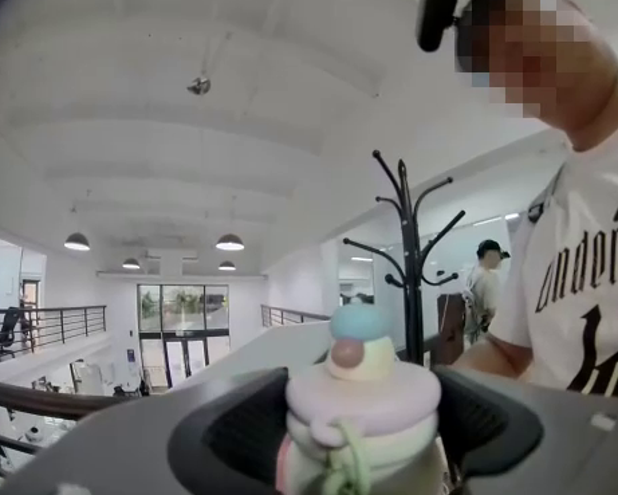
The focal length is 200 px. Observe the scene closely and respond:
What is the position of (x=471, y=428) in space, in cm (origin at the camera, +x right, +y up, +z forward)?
(5.2, -6.2, 3.8)

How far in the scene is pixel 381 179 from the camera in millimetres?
1824

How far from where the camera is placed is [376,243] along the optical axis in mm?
4024

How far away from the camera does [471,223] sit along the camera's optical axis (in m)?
2.514

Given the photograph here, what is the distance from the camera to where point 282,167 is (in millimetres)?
3426

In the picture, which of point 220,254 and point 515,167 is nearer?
point 515,167

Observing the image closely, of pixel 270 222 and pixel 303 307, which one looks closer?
pixel 303 307

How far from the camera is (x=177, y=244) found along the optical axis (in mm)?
5174

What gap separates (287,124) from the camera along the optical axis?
260.0 cm

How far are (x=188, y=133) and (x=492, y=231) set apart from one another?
456.1 cm

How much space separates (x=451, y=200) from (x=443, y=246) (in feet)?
2.591

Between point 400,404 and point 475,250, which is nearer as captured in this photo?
point 400,404

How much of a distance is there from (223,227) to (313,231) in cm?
284.7

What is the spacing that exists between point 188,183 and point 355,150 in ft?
9.636

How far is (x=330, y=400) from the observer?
0.193ft

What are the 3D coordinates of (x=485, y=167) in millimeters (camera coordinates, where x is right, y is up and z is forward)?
(1171, 612, 1033)

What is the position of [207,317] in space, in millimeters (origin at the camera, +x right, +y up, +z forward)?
(-3027, -1925, 5588)

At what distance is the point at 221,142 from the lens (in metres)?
2.852

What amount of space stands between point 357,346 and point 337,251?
136.83 inches

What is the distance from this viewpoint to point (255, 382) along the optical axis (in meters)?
0.065

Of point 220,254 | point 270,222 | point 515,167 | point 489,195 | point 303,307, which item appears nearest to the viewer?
point 515,167

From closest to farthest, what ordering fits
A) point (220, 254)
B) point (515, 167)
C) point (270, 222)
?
point (515, 167) → point (270, 222) → point (220, 254)

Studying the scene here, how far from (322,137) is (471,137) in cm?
217.6
